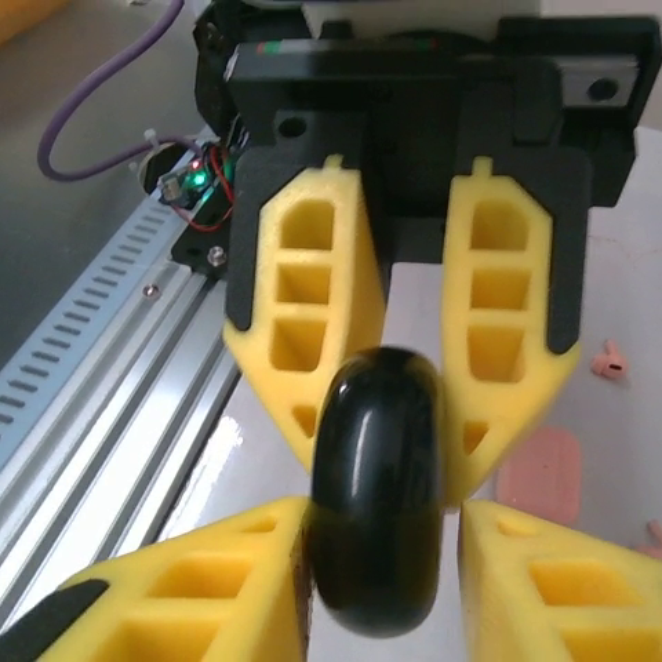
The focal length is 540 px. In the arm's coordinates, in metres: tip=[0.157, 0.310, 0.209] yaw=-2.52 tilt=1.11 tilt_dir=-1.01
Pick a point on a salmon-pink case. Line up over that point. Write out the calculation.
Salmon-pink case: pixel (539, 473)
Going straight down, the gripper lands at: (388, 524)
Offset right in the picture: about 0.106 m
Offset up in the picture: about 0.086 m
Picture right, in the arm's axes = (cos(yaw), sin(yaw)) = (cos(-2.52), sin(-2.52)) = (-0.813, -0.582)
Picture up, in the arm's axes = (-sin(yaw), cos(yaw)) = (0.582, -0.813)
Move = offset right * picture right + offset up * picture up = 0.106 * (-0.813, -0.582) + 0.086 * (0.582, -0.813) = (-0.036, -0.132) m
New position = tip + move = (0.157, 0.310) + (-0.036, -0.132) = (0.121, 0.178) m
Length of the move = sqrt((-0.036)^2 + (-0.132)^2) = 0.137 m
Lined up before the move (within 0.02 m)? 0.137 >= 0.02, so no
